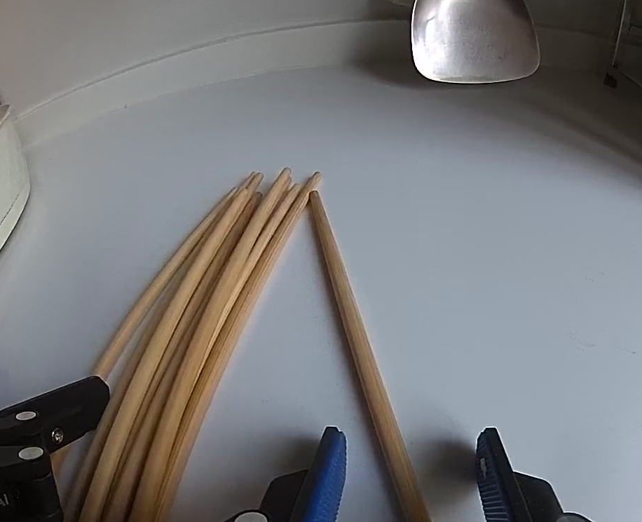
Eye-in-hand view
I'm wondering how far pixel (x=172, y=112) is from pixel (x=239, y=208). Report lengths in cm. ~20.3 cm
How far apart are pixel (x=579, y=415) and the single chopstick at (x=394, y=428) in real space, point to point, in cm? ~6.2 cm
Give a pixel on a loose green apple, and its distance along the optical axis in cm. The camera can't see the loose green apple from here.
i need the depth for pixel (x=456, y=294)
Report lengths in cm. ~15.8 cm
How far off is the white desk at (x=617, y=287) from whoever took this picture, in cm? ~14.8 cm
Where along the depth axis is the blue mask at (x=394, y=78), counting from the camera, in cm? This photo doesn't show any blue mask.
